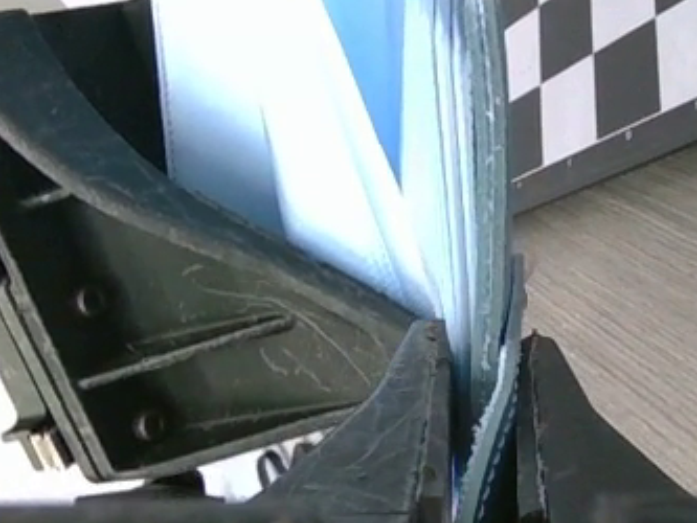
Looking at this photo, what's the depth of the point at <199, 116> (inches)? No need to be exact. Digits only. Answer: 7
Depth estimate for the point at <342, 306>, please. Give it in inches. No need to be exact. Digits only. Answer: 7
The point at <582, 197> — depth (inches)? No need to be exact. Digits only. Answer: 14
Tell me: the point at <371, 513> or the point at <141, 128>, which is nearer the camera? Answer: point at <371, 513>
